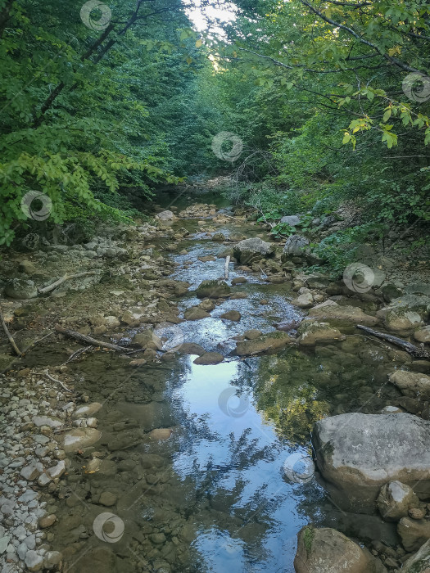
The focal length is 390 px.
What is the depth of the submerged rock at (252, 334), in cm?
624.2
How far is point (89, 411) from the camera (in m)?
4.38
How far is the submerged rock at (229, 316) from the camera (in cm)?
698.8
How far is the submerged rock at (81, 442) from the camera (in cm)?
393.0
